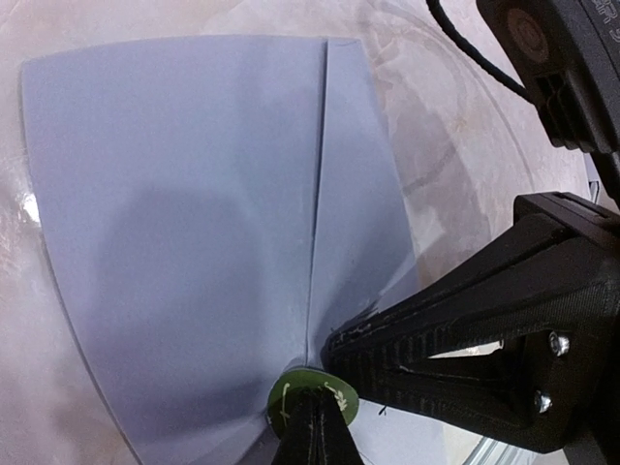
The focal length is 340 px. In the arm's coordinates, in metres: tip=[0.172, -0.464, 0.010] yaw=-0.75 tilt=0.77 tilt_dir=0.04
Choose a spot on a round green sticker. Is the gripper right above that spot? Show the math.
Round green sticker: pixel (312, 378)
Spot straight below the gripper: (309, 399)
Error right in the image: about -0.002 m
Error up in the image: about 0.010 m
Image right, in the arm's axes = (cos(yaw), sin(yaw)) = (cos(-0.75), sin(-0.75)) = (0.732, -0.682)
Image up, in the arm's axes = (-sin(yaw), cos(yaw)) = (0.682, 0.732)
Move = error right * image right + error up * image up = -0.002 * (0.732, -0.682) + 0.010 * (0.682, 0.732) = (0.005, 0.009) m
New position = tip + move = (0.172, -0.464) + (0.005, 0.009) = (0.177, -0.455) m
Distance to move = sqrt(0.005^2 + 0.009^2) = 0.010 m
Lined up (within 0.02 m)? 0.010 < 0.02, so yes
